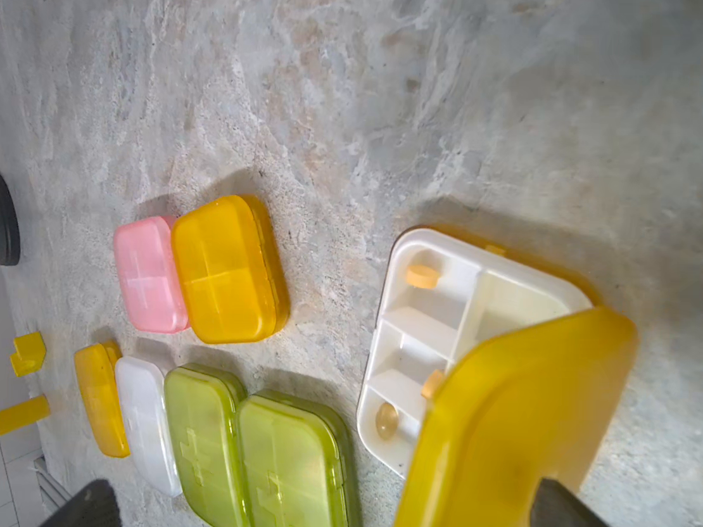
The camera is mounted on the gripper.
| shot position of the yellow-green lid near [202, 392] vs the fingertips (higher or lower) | higher |
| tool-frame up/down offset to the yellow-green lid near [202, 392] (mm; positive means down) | 100 |
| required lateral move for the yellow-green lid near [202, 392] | left |
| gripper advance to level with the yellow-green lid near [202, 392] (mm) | 137 |
